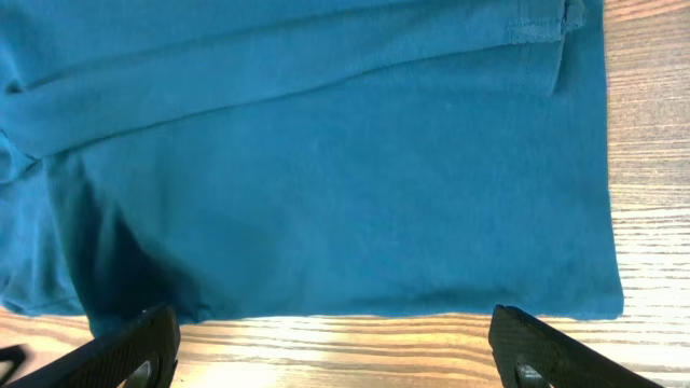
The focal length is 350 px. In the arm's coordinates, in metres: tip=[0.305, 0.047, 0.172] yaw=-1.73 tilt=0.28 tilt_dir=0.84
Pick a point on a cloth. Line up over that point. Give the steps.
Cloth: pixel (298, 156)
Going straight down, the gripper lands at: (399, 174)
Gap right in the picture ≈ -0.081 m
Gap up in the picture ≈ 0.009 m
Picture right, in the arm's axes = (cos(yaw), sin(yaw)) = (cos(-1.73), sin(-1.73)) = (-0.159, -0.987)
Picture up, in the arm's axes = (-sin(yaw), cos(yaw)) = (0.987, -0.159)
Move = gap right × picture right + gap up × picture up = -0.081 × (-0.159, -0.987) + 0.009 × (0.987, -0.159) = (0.022, 0.079) m
New position = tip + move = (0.305, 0.047) + (0.022, 0.079) = (0.327, 0.126) m
Distance to move = √(0.022² + 0.079²) = 0.082 m
Lined up already (within 0.02 m)? 0.082 ≥ 0.02, so no
